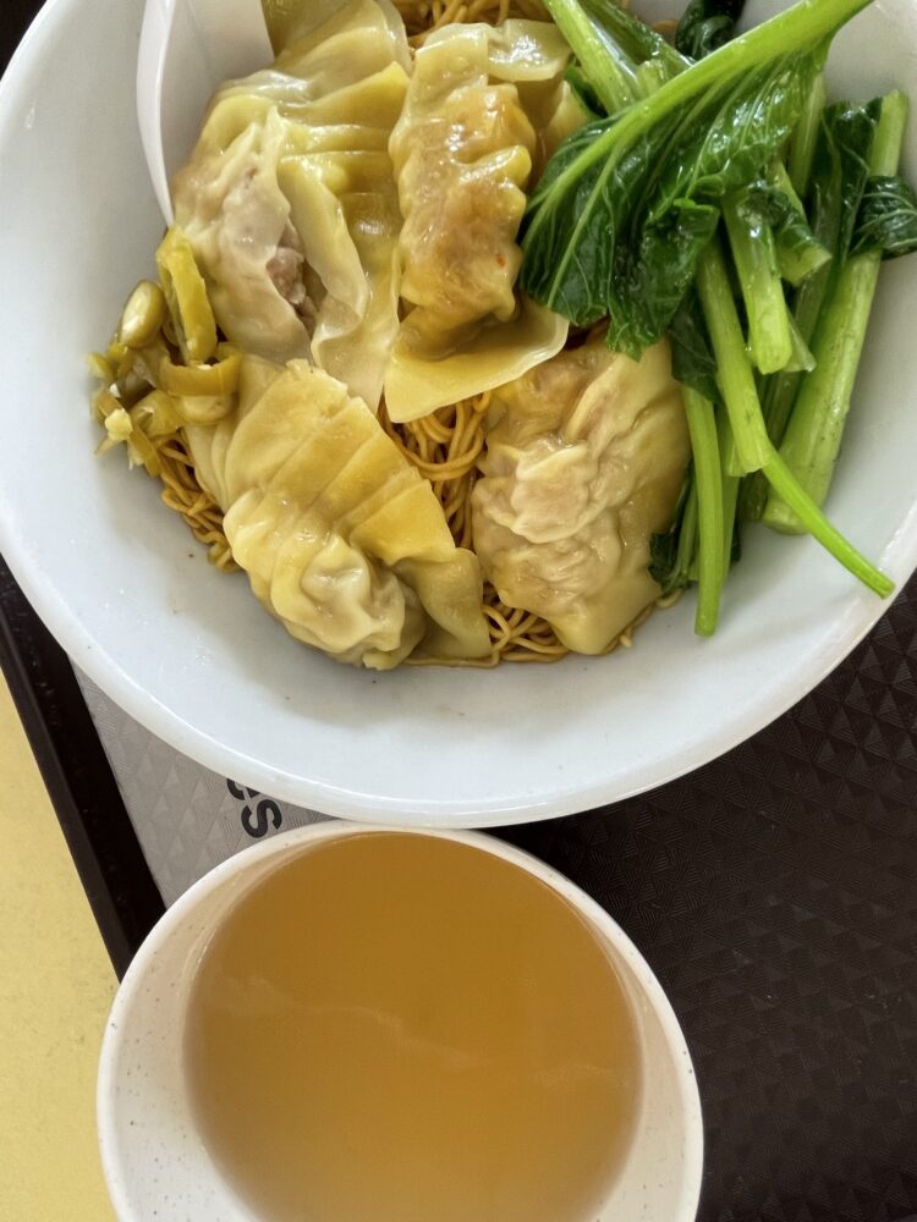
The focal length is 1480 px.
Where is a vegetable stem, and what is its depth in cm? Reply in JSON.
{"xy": [838, 353], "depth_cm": 27.2}
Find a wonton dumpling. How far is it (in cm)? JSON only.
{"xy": [470, 212], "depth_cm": 27.9}
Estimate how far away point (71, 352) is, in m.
0.30
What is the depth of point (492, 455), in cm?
30.0
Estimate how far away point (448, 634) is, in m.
0.31
